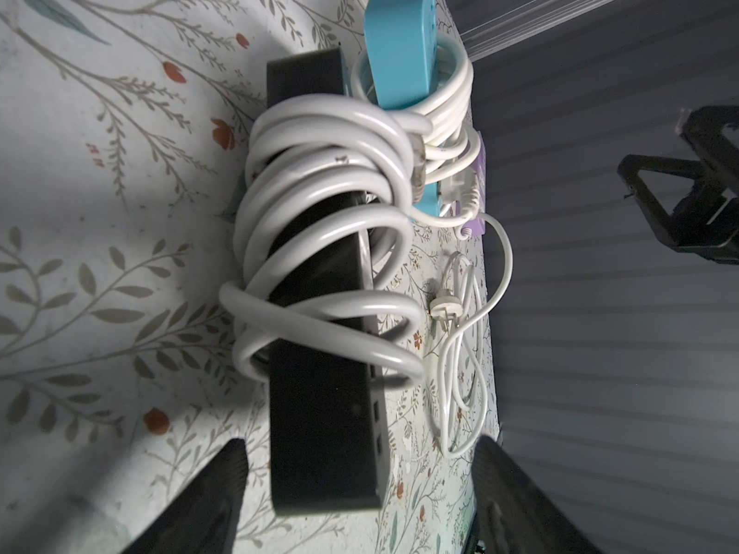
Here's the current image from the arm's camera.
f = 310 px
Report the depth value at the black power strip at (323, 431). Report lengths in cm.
8.8

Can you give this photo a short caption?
Coiled cords on a leaf-print surface

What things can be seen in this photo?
There is a black bar wrapped in a thick white cord, a blue item with white cable, a white plug and cord, a leaf-patterned surface, a dark ribbed panel and dark gripper fingers.

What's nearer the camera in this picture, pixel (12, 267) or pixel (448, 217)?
pixel (12, 267)

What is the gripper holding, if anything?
Nothing, its jaws look open

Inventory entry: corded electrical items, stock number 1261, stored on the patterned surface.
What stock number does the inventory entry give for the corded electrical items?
The stock number given is 1261.

